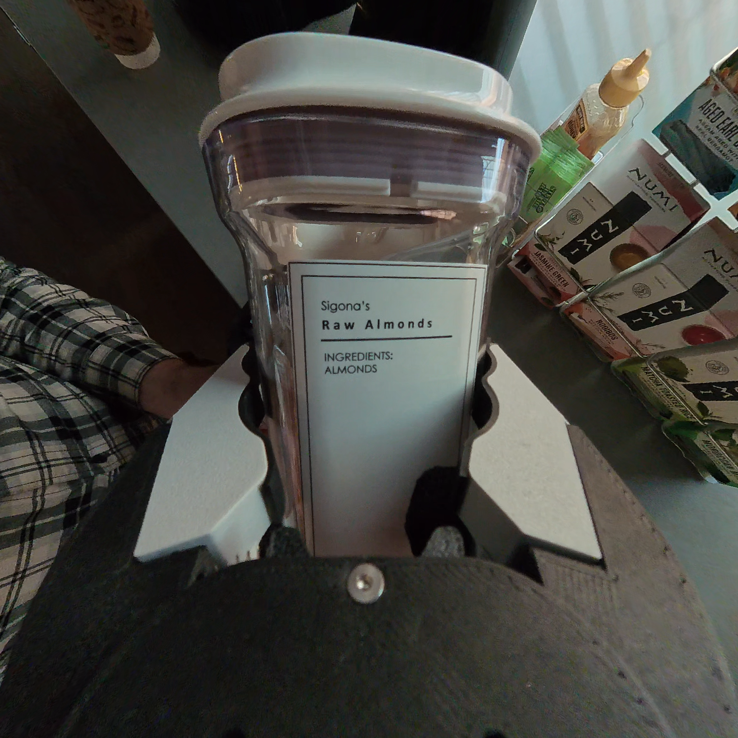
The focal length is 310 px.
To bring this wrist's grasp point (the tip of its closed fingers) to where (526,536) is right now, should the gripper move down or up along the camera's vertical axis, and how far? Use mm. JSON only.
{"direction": "down", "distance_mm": 47}

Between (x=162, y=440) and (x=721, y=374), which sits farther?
(x=721, y=374)

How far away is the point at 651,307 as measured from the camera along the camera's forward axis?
0.29 meters

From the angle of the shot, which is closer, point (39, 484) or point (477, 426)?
point (477, 426)

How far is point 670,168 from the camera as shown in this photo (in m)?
0.27

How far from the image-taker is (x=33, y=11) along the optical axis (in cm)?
45.2

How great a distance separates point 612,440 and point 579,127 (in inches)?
15.21

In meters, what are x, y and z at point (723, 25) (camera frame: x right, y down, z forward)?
(0.528, -0.511, 0.461)

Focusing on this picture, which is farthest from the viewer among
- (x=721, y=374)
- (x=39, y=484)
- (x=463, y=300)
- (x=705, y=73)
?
(x=705, y=73)

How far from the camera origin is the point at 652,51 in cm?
45.7

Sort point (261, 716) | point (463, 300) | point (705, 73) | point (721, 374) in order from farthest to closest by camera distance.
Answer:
point (705, 73), point (721, 374), point (463, 300), point (261, 716)

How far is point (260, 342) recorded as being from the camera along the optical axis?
0.338 ft

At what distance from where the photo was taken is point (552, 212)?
0.39m

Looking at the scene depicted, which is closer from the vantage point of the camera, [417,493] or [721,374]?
[417,493]

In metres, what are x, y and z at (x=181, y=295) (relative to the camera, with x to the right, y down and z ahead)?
(-0.899, -0.352, 1.482)

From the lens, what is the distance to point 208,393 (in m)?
0.10

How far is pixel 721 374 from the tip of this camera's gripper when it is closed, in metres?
0.35

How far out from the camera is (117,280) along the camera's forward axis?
1.49m

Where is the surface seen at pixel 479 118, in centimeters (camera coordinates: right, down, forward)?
(2.7, -6.1, 7.5)

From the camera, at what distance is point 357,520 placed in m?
0.10

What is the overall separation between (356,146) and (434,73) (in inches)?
0.98

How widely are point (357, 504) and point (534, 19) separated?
720 millimetres

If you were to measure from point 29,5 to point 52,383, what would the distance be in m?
0.60

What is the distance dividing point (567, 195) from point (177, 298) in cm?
160.3

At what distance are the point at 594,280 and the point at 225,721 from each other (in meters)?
0.41

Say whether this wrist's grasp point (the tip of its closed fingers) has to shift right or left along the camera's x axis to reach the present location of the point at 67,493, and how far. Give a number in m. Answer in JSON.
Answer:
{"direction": "left", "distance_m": 0.259}

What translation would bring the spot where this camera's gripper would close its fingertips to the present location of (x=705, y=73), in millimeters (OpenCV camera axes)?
(489, -416, 298)
